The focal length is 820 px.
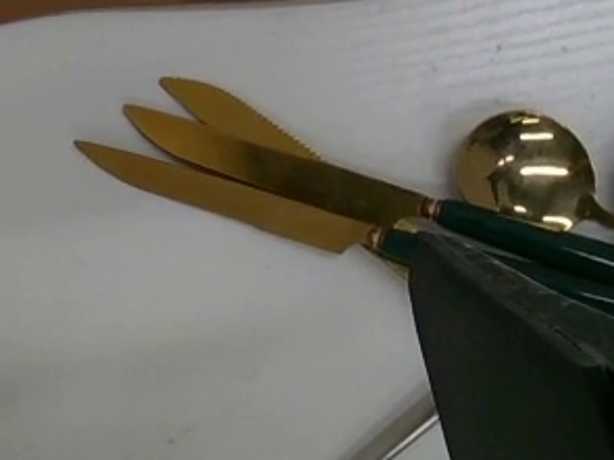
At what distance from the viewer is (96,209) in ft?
0.962

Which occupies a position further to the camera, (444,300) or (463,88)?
(463,88)

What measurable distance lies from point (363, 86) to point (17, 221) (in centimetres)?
13.6

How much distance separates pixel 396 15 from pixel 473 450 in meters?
0.191

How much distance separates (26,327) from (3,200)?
0.048m

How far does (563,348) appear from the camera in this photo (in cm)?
9.5

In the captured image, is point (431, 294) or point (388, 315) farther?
point (388, 315)

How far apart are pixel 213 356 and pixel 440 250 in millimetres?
169

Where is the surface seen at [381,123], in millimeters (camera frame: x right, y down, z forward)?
(25, -37, 286)

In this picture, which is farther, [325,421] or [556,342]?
[325,421]

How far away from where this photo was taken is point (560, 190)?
266 millimetres

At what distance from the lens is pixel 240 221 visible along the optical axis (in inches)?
11.40

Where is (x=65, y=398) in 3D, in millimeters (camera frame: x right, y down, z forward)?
(-89, 62, 297)

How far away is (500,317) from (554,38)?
194 mm

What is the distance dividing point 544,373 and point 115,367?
22.1 cm

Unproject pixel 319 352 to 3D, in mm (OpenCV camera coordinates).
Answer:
(4, 42, 290)

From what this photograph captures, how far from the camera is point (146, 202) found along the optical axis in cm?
29.2

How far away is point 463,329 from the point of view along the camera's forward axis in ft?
0.418

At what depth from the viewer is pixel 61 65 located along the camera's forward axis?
0.957 ft

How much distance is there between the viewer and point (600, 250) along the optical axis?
0.262m

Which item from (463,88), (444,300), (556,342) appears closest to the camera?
(556,342)

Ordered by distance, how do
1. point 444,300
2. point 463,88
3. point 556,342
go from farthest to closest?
point 463,88
point 444,300
point 556,342

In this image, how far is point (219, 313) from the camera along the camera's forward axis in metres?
0.292
